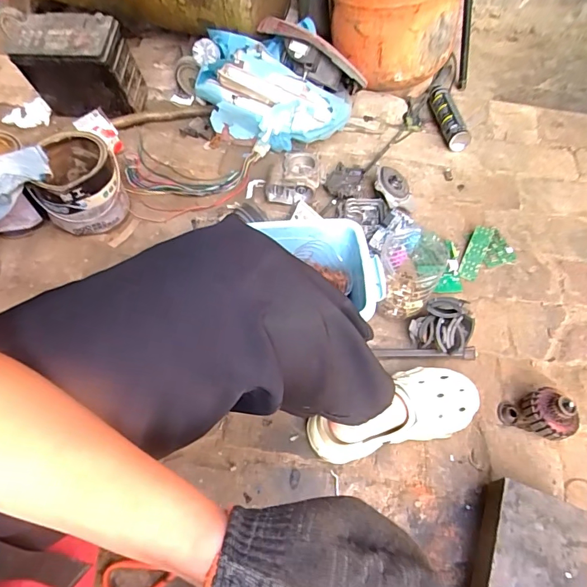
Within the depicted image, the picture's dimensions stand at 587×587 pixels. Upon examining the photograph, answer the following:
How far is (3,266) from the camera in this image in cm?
88.2

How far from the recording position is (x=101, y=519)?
24.3 centimetres

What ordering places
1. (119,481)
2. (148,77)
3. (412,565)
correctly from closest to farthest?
(412,565), (119,481), (148,77)

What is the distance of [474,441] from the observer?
2.174ft

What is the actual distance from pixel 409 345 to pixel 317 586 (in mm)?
572

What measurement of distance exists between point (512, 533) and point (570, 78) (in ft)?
3.428

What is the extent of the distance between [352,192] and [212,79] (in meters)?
0.439

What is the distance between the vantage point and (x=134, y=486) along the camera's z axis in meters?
0.244

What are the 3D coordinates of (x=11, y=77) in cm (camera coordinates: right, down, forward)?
(-85.2, -65.3, 127.3)

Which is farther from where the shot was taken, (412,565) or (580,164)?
(580,164)

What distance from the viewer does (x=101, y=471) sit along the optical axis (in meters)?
0.248

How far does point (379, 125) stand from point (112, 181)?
2.091ft

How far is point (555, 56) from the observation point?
1072 millimetres

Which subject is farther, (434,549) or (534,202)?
(534,202)

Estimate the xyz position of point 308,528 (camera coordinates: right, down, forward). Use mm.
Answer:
(8, 125, 225)

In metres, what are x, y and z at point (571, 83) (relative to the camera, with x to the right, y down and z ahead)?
(0.677, -0.512, 1.028)

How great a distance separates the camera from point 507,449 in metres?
0.652

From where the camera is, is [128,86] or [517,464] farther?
[128,86]

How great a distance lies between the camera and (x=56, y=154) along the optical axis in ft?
2.929

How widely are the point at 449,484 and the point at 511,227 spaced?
0.523 metres

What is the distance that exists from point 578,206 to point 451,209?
25.8 centimetres

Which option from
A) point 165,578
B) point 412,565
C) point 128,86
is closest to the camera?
point 412,565

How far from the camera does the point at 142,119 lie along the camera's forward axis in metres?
1.113
